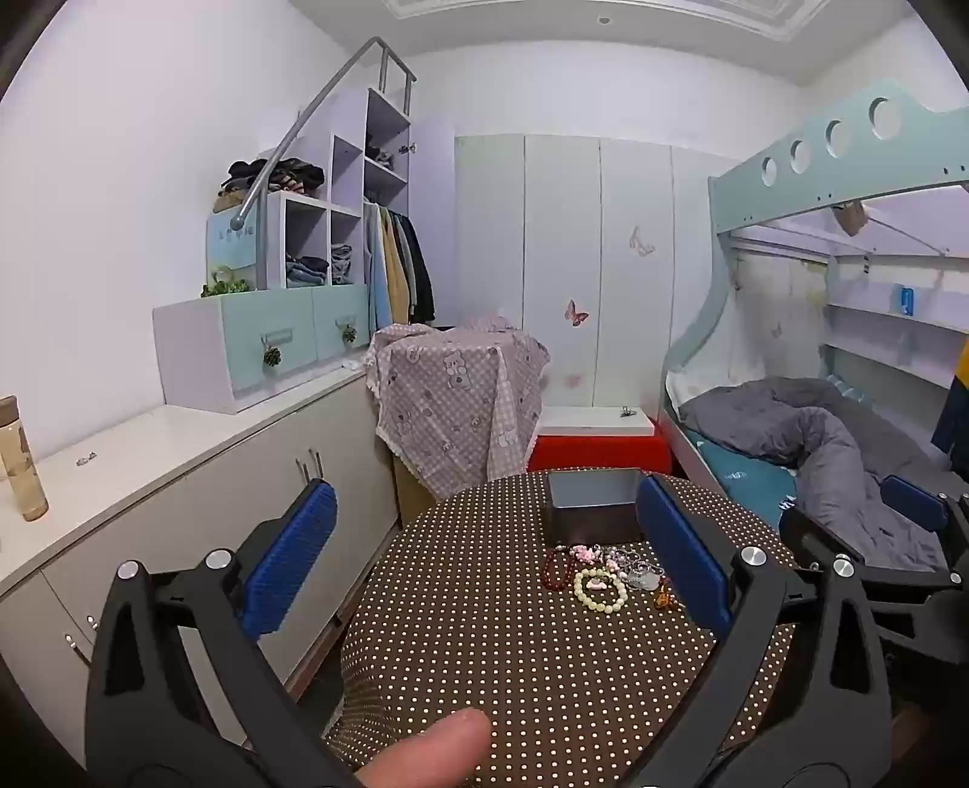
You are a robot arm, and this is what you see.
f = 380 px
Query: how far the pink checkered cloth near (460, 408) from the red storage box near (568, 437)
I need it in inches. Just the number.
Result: 25.1
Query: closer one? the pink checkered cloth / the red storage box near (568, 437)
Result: pink checkered cloth
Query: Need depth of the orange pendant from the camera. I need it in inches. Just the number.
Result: 13.0
